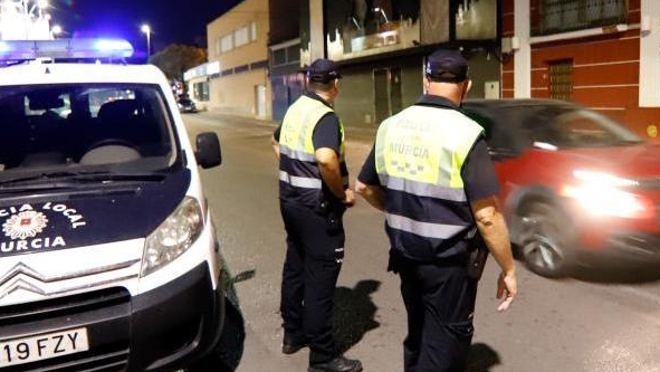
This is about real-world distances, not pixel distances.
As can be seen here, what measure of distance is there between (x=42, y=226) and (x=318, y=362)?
65.3 inches

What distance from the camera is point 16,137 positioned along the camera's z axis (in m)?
4.62

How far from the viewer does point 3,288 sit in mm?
2899

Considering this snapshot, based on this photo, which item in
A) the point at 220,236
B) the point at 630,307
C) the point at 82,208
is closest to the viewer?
the point at 82,208

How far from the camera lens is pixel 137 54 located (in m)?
6.72

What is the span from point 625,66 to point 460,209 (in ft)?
49.5

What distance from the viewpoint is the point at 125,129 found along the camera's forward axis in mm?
4589

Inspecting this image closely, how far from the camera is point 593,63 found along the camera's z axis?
1638 centimetres

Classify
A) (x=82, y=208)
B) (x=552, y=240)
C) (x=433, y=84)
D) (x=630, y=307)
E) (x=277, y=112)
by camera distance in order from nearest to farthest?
(x=433, y=84) → (x=82, y=208) → (x=630, y=307) → (x=552, y=240) → (x=277, y=112)

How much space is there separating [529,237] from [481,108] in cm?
157

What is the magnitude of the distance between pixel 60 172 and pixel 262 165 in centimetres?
1158

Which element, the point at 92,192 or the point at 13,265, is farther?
the point at 92,192

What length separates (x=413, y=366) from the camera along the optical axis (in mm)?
2696

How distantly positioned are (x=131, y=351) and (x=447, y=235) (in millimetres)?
1579

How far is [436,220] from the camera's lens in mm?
2526

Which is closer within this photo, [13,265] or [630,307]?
[13,265]

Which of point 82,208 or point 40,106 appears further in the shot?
point 40,106

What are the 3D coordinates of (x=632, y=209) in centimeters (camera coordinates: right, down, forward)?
(246, 19, 484)

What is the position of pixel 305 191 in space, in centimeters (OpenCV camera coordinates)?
(-13, 3, 377)

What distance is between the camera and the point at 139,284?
3.08m

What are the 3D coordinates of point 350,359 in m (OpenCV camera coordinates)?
(0.14, 1.03, 3.83)

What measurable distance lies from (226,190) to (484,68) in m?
12.3

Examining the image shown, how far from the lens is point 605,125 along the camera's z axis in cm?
595
